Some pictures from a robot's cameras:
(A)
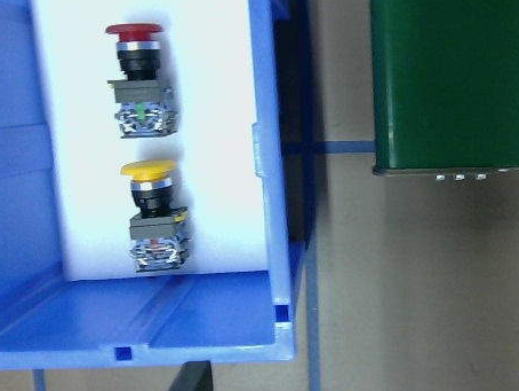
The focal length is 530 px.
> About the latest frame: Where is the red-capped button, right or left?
Left
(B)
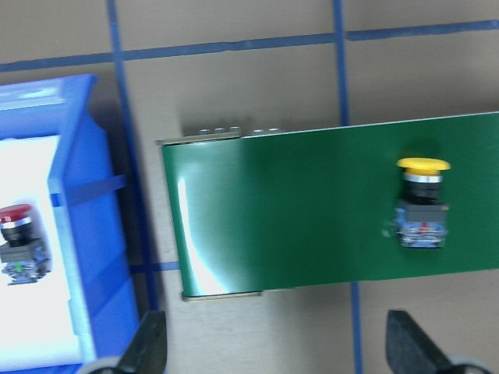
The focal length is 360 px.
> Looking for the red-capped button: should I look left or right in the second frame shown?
Left
